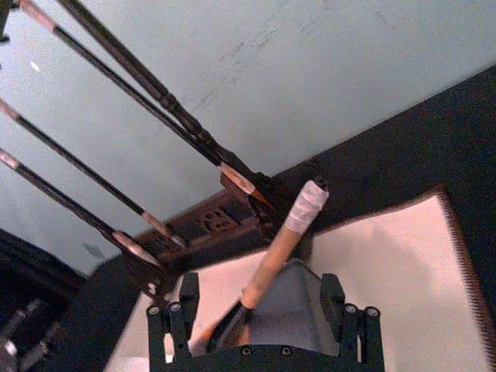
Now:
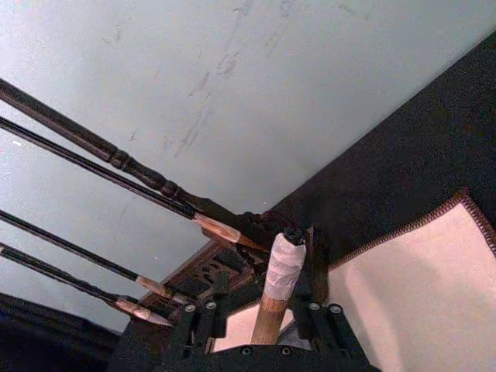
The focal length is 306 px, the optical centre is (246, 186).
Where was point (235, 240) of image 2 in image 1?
[250, 192]
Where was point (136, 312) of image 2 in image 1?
[129, 246]
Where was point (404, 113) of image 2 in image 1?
[404, 118]
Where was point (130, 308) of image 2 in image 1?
[125, 241]
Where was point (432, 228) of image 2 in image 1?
[408, 212]
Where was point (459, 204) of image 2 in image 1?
[435, 196]
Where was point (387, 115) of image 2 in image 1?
[388, 117]
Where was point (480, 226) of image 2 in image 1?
[448, 217]
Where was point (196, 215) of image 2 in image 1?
[222, 163]
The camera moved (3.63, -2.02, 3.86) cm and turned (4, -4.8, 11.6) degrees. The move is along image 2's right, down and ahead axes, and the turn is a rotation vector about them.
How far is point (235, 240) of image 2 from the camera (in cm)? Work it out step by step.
In image 1: (250, 192)
Lens distortion: small
With the camera's turn undone = (250, 192) rotated by (-4, 4.8, -11.6) degrees = (279, 210)
Parallax in x = 279 - 235 = 44 px
Pixels from centre = 279 - 246 = 33 px
Depth = (focal length * move right - pixels from centre * move ahead) / parallax = (306 * 3.63 - 33 * 3.86) / 44 = (1110.78 - 127.38) / 44 = 983.4 / 44 = 22.3 cm
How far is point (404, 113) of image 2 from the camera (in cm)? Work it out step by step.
In image 1: (404, 118)
Lens distortion: small
With the camera's turn undone = (404, 118) rotated by (-4, 4.8, -11.6) degrees = (419, 104)
Parallax in x = 419 - 404 = 15 px
Pixels from centre = 419 - 246 = 173 px
Depth = (focal length * move right - pixels from centre * move ahead) / parallax = (306 * 3.63 - 173 * 3.86) / 15 = (1110.78 - 667.78) / 15 = 443 / 15 = 29.5 cm
